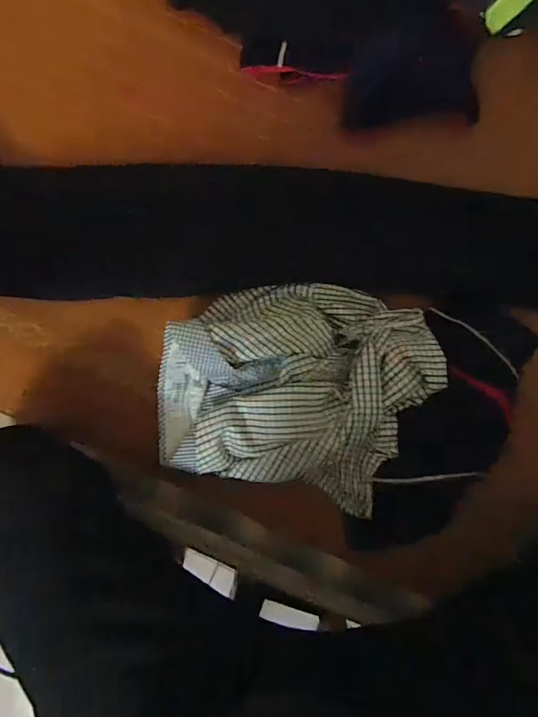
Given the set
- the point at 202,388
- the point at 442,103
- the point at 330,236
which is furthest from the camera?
the point at 330,236

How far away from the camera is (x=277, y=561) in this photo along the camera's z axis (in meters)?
0.555

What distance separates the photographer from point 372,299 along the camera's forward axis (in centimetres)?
53.4

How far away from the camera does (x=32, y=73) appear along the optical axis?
0.555 meters

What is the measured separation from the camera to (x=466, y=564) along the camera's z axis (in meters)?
0.548

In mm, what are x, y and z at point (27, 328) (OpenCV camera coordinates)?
(-297, -36, 562)

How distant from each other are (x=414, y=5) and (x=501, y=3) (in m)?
0.097

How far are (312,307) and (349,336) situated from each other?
0.187ft

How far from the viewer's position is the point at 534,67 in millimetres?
543

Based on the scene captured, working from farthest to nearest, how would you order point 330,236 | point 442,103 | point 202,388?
point 330,236 > point 442,103 > point 202,388

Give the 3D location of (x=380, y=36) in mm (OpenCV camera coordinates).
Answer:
(140, -405, 575)

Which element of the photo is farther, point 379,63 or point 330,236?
point 330,236

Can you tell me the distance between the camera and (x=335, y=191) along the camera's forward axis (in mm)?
672

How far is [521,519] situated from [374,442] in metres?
0.229

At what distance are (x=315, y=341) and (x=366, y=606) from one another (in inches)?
12.69

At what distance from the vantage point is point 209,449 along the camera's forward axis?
0.521 m

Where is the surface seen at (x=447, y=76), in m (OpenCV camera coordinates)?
(0.226, -0.356, 0.577)

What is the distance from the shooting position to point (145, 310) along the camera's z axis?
1.940 feet

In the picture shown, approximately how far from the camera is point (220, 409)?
20.57 inches

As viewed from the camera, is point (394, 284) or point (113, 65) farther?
point (394, 284)

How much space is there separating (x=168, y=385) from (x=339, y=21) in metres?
0.496

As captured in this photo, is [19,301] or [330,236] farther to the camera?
[330,236]

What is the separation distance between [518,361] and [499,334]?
0.144ft
